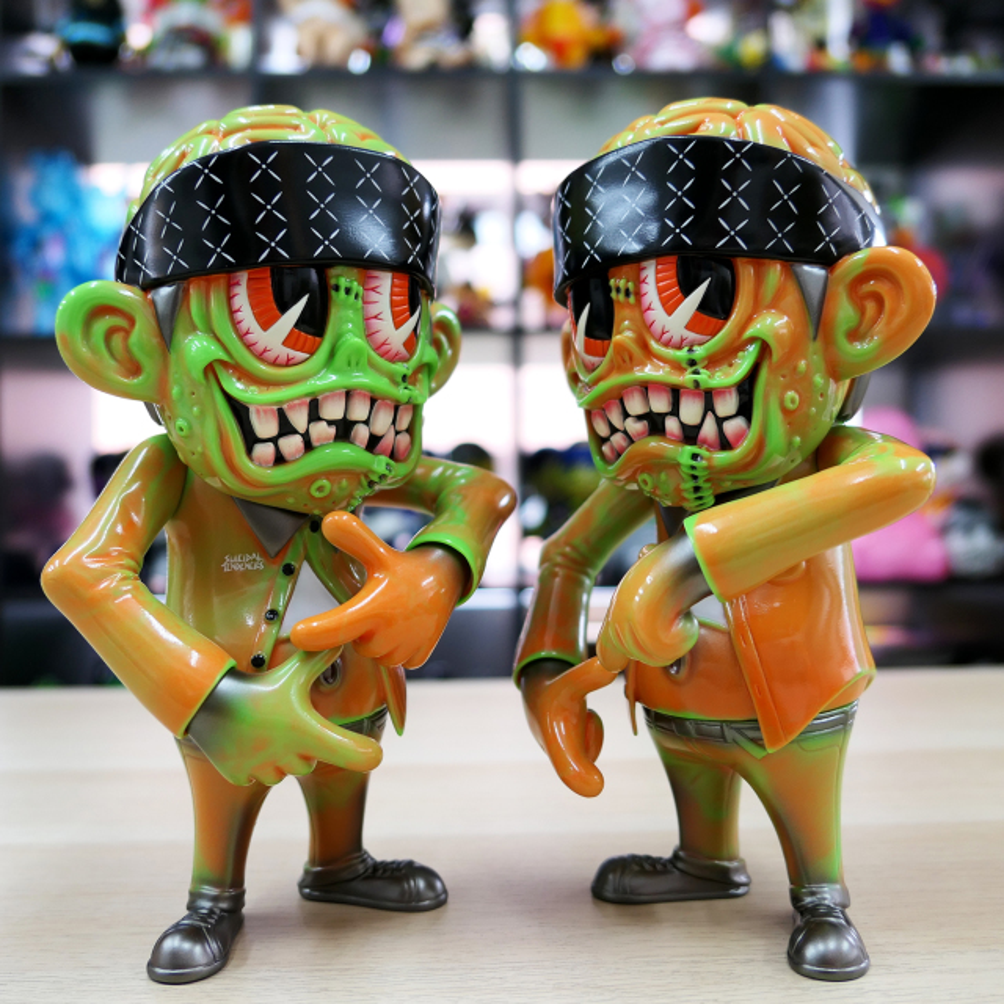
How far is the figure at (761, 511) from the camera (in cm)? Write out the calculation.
Opposite edges: (766, 105), (694, 901)
Actual size: about 32.0 cm
Apparent size = sqrt((766 - 694)^2 + (901 - 105)^2) = 799 px
Focal length: about 1200 px
Depth = focal length * actual size / apparent size = 1200 * 32.0 / 799 = 48.1 cm
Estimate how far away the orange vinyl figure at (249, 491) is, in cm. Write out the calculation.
Opposite edges: (205, 120), (409, 911)
Actual size: about 33.0 cm
Apparent size = sqrt((409 - 205)^2 + (911 - 120)^2) = 817 px
Depth = focal length * actual size / apparent size = 1200 * 33.0 / 817 = 48.5 cm
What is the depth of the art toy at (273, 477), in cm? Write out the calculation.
Opposite edges: (210, 118), (415, 909)
Actual size: about 33.0 cm
Apparent size = sqrt((415 - 210)^2 + (909 - 118)^2) = 817 px
Depth = focal length * actual size / apparent size = 1200 * 33.0 / 817 = 48.5 cm
